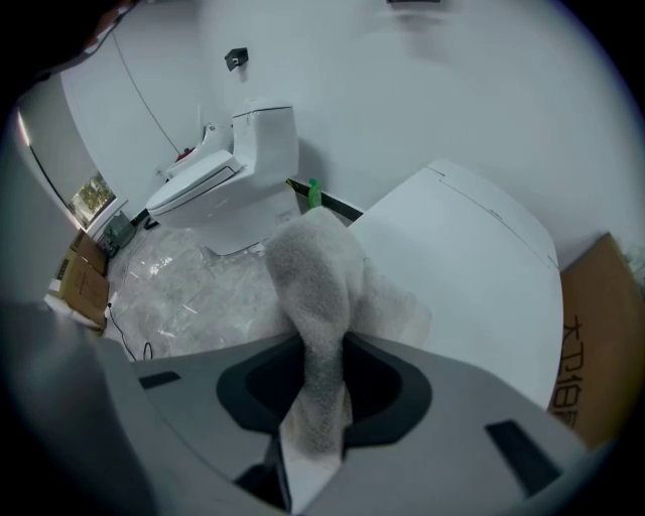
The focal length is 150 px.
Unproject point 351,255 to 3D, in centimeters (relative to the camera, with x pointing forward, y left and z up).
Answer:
(11.4, -2.0, 0.3)

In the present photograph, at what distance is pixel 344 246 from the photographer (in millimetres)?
113

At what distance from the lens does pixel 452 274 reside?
5.59 inches

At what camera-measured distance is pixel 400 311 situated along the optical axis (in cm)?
11.4

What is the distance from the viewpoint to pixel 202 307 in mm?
649

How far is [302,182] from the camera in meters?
1.02

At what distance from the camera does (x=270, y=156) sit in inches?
20.61

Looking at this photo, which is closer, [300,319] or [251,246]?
[300,319]

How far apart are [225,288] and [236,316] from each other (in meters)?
0.18

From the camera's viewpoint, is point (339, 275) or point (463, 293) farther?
point (463, 293)

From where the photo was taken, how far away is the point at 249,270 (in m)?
0.75

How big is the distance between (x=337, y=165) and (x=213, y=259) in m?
0.90

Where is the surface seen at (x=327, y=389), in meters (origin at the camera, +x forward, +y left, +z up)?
(0.086, -0.002, -0.090)

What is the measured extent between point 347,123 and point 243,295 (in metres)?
0.92

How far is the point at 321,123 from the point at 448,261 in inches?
32.35

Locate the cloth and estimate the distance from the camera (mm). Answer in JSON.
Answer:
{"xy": [314, 293], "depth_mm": 100}

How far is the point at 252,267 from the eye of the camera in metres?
0.76
